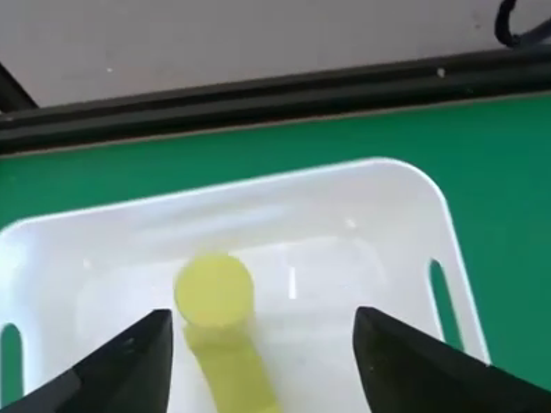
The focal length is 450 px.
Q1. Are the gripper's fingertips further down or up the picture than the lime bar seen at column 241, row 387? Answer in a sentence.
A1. The gripper's fingertips are further up in the picture.

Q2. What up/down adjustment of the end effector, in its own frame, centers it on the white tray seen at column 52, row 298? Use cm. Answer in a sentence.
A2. The up/down offset of the white tray seen at column 52, row 298 from the tool axis, in the gripper's own frame, is 4.9 centimetres down.

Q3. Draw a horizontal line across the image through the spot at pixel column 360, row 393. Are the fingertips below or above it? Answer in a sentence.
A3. The fingertips appear above the spot at pixel column 360, row 393 in the image.

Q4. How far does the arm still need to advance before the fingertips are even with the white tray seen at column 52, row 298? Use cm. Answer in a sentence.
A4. The fingertips would draw level with the white tray seen at column 52, row 298 after a forward move of 12.0 centimetres.

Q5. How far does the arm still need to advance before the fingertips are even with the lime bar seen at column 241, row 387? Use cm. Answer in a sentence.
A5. The fingertips would draw level with the lime bar seen at column 241, row 387 after a forward move of 9.3 centimetres.

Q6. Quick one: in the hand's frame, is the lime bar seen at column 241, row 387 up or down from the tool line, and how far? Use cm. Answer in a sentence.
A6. For the arm to point straight at the lime bar seen at column 241, row 387, its up/down shift in the gripper frame is 8.5 centimetres down.

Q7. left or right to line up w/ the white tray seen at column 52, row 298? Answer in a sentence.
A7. With respect to the fingers, the white tray seen at column 52, row 298 is located on the left.

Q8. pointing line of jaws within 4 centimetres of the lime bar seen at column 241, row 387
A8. No.

